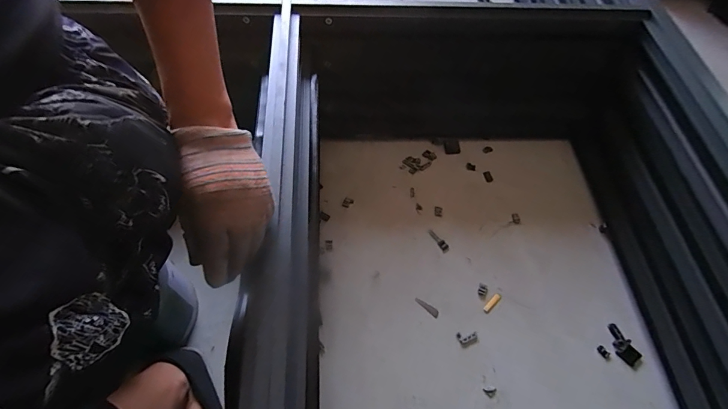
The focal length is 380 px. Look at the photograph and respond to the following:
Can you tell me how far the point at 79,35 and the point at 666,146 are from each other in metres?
0.734

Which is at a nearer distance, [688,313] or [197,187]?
[197,187]

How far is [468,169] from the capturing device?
72.1cm

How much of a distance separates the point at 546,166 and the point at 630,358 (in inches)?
13.61

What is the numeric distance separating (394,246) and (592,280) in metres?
0.330

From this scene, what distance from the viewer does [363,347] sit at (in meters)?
0.552

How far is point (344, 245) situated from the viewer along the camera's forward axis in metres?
0.630

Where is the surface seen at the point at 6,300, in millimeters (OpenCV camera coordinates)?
(-168, 45, 181)

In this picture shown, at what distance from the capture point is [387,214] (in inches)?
26.23

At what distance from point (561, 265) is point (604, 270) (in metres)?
0.073

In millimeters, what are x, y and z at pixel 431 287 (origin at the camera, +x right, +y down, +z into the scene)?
(107, 131, 607)

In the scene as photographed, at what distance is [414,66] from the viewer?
652 mm

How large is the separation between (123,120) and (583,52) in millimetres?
656

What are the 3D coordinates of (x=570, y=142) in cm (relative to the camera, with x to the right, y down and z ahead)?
(39.5, -11.9, 73.5)

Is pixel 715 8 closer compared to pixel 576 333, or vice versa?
pixel 576 333

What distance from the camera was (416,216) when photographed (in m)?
0.668

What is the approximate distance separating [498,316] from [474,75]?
1.336 feet

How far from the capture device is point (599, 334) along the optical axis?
23.16 inches

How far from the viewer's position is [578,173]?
730 millimetres

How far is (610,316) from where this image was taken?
1.981 ft

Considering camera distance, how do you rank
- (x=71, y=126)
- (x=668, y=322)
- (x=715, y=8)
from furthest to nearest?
(x=715, y=8) > (x=668, y=322) > (x=71, y=126)

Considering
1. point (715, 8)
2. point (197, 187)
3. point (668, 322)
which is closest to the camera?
point (197, 187)

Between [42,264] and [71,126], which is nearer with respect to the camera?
[42,264]
